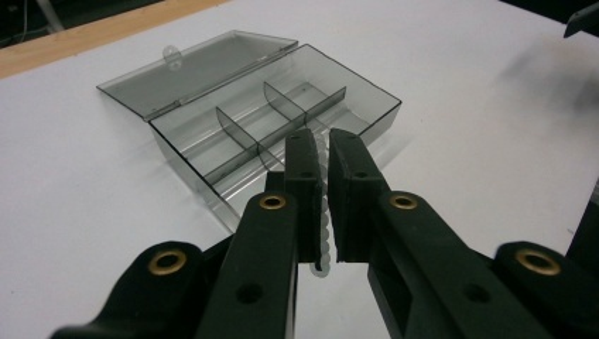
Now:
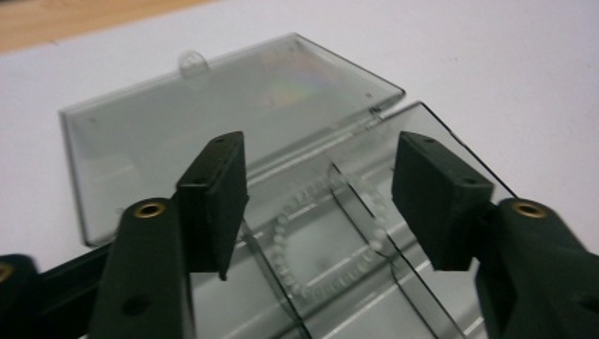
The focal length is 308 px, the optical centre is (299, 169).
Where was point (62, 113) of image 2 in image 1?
[98, 87]
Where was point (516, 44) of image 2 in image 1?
[377, 18]
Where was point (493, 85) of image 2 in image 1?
[363, 41]
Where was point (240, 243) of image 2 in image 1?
[220, 131]
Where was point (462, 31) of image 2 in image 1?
[342, 15]
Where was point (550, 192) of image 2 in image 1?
[398, 88]
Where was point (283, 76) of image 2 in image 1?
[230, 53]
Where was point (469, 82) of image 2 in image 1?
[348, 41]
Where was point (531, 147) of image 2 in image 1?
[387, 69]
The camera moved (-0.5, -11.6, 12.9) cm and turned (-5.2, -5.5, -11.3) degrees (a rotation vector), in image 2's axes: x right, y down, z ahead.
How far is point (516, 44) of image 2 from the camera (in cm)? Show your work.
In image 1: (377, 18)
Lens distortion: small
With the camera's turn undone = (377, 18) rotated by (5.2, 5.5, 11.3) degrees = (448, -1)
Disparity in x = 448 − 516 = -68 px
Pixels from centre = 448 − 299 = 149 px
Depth = (focal length × move right − pixels from centre × move ahead) / disparity = (308 × (-0.5) − 149 × 12.9) / (-68) = (-154 − 1922.1) / (-68) = -2076.1 / (-68) = 30.5 cm
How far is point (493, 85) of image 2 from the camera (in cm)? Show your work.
In image 1: (363, 41)
Lens distortion: small
With the camera's turn undone = (363, 41) rotated by (5.2, 5.5, 11.3) degrees = (427, 22)
Disparity in x = 427 − 493 = -66 px
Pixels from centre = 427 − 299 = 128 px
Depth = (focal length × move right − pixels from centre × move ahead) / disparity = (308 × (-0.5) − 128 × 12.9) / (-66) = (-154 − 1651.2) / (-66) = -1805.2 / (-66) = 27.4 cm
